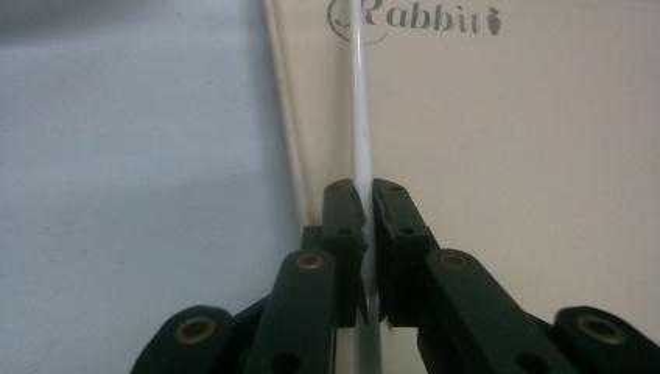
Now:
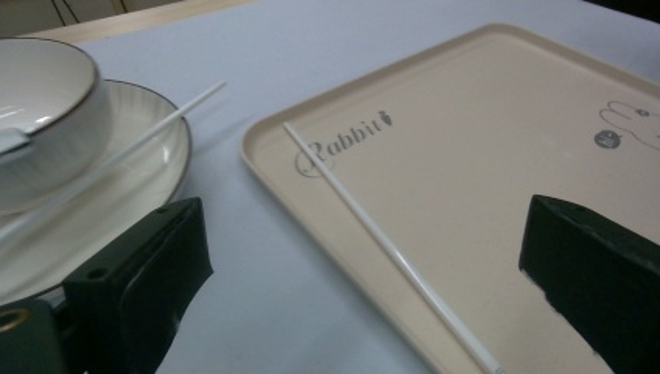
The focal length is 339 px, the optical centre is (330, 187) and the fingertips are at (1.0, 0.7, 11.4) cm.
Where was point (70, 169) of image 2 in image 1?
out of view
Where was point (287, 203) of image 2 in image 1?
[278, 47]
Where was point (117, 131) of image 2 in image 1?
out of view
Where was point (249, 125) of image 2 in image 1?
out of view
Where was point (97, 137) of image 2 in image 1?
out of view
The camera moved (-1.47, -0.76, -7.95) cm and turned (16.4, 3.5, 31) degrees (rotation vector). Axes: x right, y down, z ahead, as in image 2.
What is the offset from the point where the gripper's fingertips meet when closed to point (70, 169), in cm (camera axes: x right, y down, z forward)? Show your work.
Match in image 1: out of view, so can't triangulate
Depth by eye: about 17.4 cm
Right of the camera: about -13.5 cm
Down from the camera: about -0.9 cm
Offset = (right, down, depth) - fingertips = (-13.5, -0.9, 17.4) - (1.0, 0.7, 11.4) = (-14.5, -1.6, 6.0) cm
Is that point where the fingertips would close? no
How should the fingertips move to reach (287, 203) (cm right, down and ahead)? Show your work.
Match in image 1: (278, 47)
Lens distortion: small
Corrected for the turn = (278, 47) rotated by (-16.4, -3.5, -31) degrees = (224, 195)
Shift in x = 224 - 287 = -63 px
Pixels from centre = 224 - 330 = -106 px
Depth = (focal length * move right - pixels from centre * move ahead) / shift = (339 * (-1.47) - (-106) * (-7.95)) / (-63) = (-498.33 - 842.7) / (-63) = -1341.03 / (-63) = 21.3 cm
Right of the camera = (x - centre x) * depth / focal length = (287 - 330) * 21.3 / 339 = -2.7 cm
Down from the camera = (y - centre y) * depth / focal length = (203 - 187) * 21.3 / 339 = 1.0 cm
Offset = (right, down, depth) - fingertips = (-2.7, 1.0, 21.3) - (1.0, 0.7, 11.4) = (-3.7, 0.3, 9.9) cm
Is that point where the fingertips would close? no
